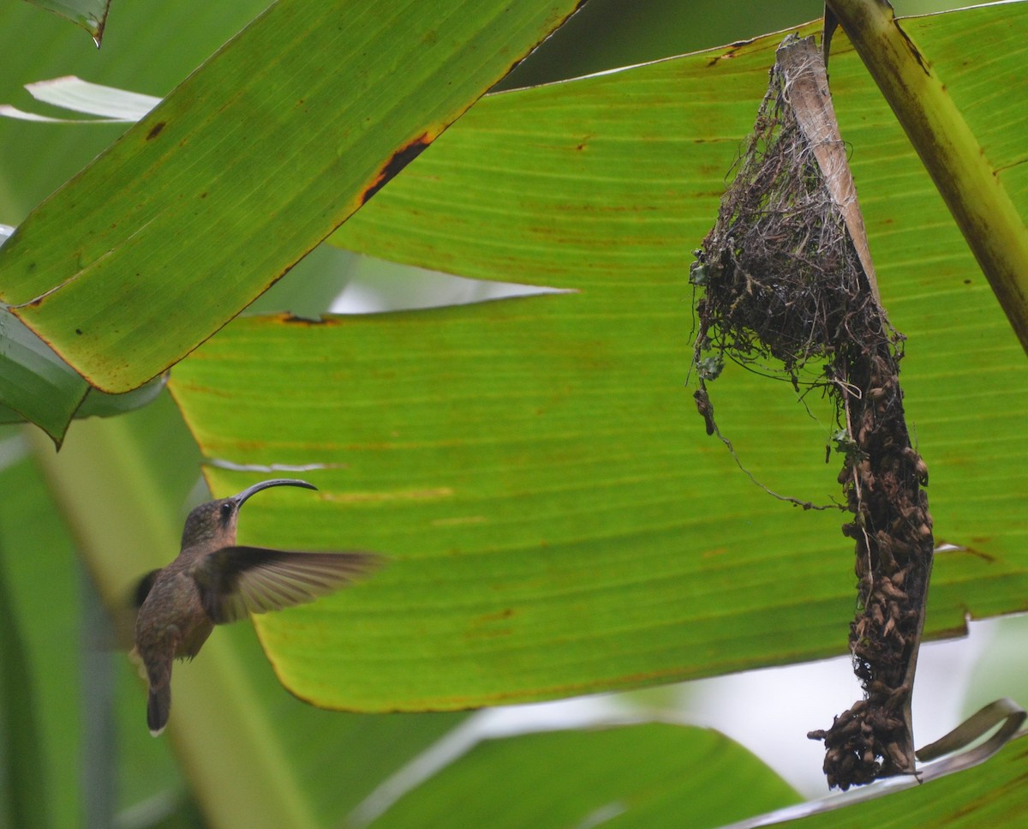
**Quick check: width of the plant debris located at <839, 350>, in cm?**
6.6

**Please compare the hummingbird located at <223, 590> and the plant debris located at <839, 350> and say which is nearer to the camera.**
plant debris

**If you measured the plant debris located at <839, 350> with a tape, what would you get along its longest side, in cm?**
24.1

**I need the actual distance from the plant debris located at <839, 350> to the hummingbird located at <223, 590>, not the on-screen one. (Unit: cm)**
27.5

